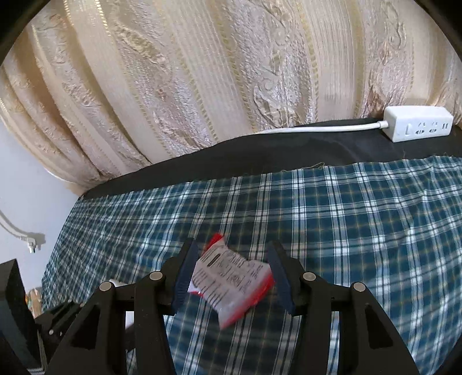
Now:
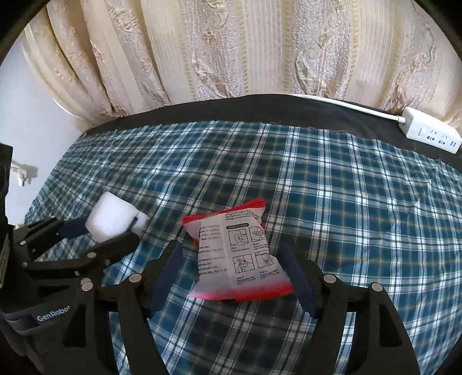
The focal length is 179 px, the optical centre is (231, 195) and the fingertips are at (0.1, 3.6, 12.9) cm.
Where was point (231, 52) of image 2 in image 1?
[187, 105]
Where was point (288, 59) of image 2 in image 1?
[245, 98]
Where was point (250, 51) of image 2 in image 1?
[206, 98]
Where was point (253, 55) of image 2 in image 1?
[210, 102]
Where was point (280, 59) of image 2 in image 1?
[238, 99]
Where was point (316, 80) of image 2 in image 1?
[282, 110]
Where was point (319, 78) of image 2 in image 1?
[284, 107]
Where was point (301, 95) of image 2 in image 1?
[270, 131]
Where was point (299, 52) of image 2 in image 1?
[254, 87]
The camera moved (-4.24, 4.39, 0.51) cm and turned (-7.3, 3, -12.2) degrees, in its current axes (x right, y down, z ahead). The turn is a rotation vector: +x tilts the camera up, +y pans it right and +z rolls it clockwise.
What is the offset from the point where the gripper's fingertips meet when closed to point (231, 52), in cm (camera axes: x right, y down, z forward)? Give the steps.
Same point in image 1: (187, 105)
Lens distortion: too large to triangulate
Depth ≈ 20.5 cm
Right of the camera ≈ 0.0 cm
Down from the camera ≈ -21.7 cm
Offset = (right, down, depth) - fingertips = (0.0, -21.7, 20.5) - (0.1, 3.6, 12.9) = (-0.1, -25.3, 7.6) cm
Between the fingers? no
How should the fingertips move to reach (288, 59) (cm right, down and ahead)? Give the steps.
Same point in image 1: (245, 98)
Lens distortion: too large to triangulate
Depth ≈ 19.0 cm
Right of the camera ≈ 8.1 cm
Down from the camera ≈ -19.4 cm
Offset = (right, down, depth) - fingertips = (8.1, -19.4, 19.0) - (0.1, 3.6, 12.9) = (8.0, -23.0, 6.1) cm
Between the fingers? no
